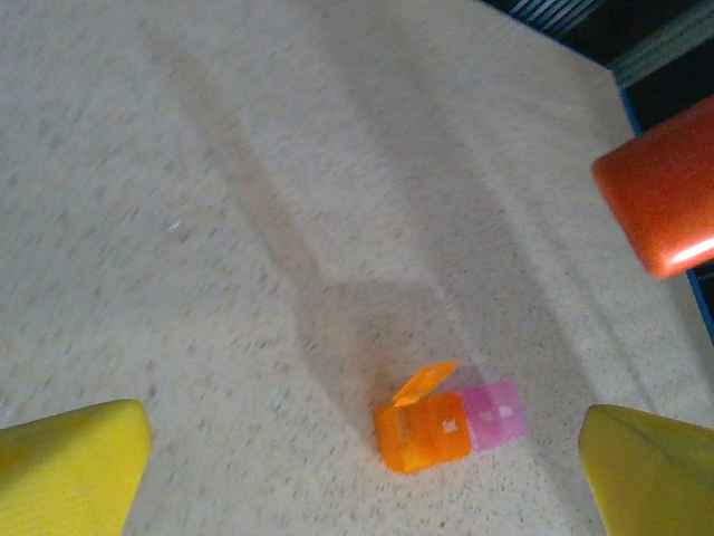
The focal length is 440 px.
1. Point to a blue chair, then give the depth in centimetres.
blue chair not visible
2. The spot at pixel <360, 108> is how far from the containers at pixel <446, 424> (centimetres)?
about 24.7 centimeters
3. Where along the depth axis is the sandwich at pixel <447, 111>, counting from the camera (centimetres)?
not in this picture
